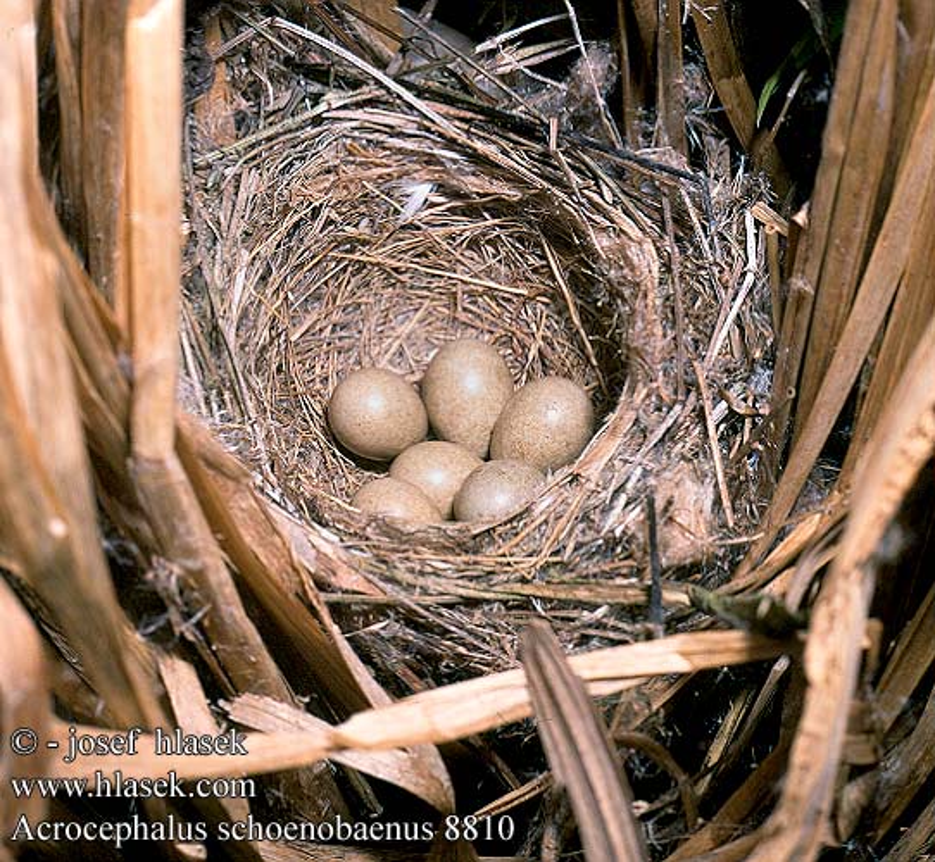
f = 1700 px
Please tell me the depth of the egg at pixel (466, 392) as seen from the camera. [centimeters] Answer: 26.2 centimetres
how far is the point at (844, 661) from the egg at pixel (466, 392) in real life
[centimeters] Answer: 11.1 centimetres
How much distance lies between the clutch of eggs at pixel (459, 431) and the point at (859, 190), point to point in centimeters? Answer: 9.3 centimetres
